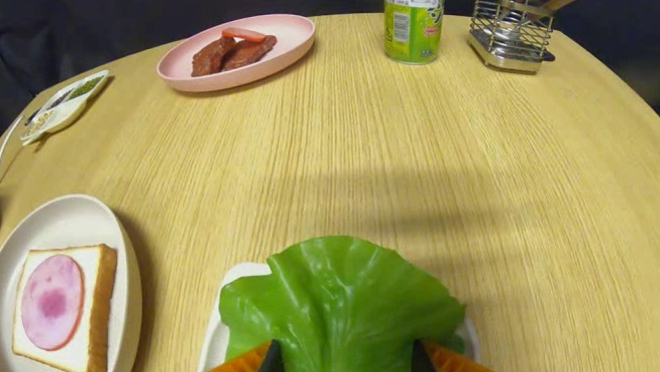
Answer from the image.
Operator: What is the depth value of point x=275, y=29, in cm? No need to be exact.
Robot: Depth: 42 centimeters.
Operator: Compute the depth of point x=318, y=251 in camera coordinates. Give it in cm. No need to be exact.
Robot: 16 centimeters, roughly.
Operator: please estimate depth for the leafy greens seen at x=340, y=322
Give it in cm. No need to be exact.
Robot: Maybe 14 centimeters.
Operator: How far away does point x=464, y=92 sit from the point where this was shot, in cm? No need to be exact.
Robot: I'd say 28 centimeters.
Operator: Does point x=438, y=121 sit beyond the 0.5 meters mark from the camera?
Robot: no
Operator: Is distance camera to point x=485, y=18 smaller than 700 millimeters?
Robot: yes
